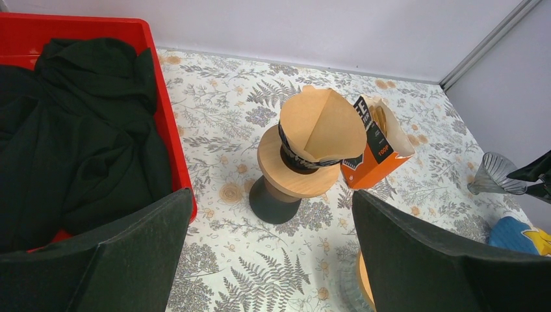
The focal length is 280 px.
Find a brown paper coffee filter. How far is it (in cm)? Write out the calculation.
Pixel: (322, 125)
Edge pixels: (282, 126), (360, 118)
Size in the image = √((360 - 282)² + (126 - 118)²) = 78 px
Physical size ≈ 9.8 cm
Distance from the camera = focal length × physical size / size in the image = 280 × 9.8 / 78 = 35.2 cm
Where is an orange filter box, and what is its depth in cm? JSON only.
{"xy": [389, 149], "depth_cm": 47.2}
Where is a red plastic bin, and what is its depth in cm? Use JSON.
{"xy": [27, 29], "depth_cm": 47.8}
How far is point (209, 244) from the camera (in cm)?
42.9
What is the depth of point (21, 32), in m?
0.477
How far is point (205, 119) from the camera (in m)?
0.558
